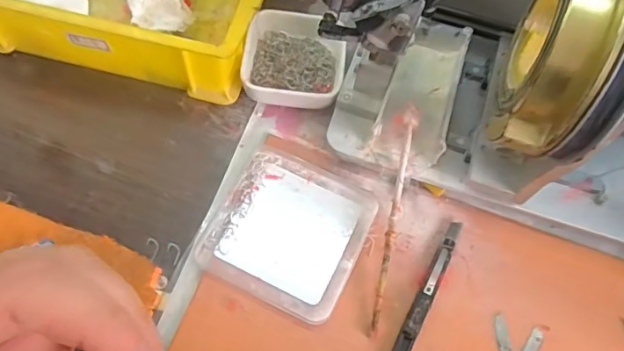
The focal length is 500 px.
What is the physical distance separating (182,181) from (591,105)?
0.28 meters

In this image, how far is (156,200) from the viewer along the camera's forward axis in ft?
1.26

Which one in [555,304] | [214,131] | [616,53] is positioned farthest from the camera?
[214,131]

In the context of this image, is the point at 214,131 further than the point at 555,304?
Yes

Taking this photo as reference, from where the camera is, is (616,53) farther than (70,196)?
No

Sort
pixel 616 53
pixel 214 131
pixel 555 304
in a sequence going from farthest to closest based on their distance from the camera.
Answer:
pixel 214 131
pixel 555 304
pixel 616 53

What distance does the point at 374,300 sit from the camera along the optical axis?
353 mm

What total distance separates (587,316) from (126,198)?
35.1 cm

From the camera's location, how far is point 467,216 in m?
0.39

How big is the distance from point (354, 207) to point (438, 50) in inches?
6.02

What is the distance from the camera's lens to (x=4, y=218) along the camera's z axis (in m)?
0.36

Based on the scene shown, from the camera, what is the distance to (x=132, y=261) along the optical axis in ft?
1.14

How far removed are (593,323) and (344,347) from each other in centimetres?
18.1

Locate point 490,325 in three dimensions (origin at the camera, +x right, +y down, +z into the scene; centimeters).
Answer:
(12.6, 10.6, 35.4)

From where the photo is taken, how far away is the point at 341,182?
1.288 feet

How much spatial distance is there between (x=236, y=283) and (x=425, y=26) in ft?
0.83

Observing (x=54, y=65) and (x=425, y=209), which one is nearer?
(x=425, y=209)

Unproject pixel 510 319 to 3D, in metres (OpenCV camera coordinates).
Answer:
(0.141, 0.103, 0.358)

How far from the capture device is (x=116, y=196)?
38.4 centimetres

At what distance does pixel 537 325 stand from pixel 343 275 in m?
0.14

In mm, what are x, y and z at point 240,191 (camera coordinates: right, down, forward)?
(-54, 12, 382)

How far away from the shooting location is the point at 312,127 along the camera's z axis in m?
0.42

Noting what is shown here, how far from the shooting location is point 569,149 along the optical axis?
0.26 metres
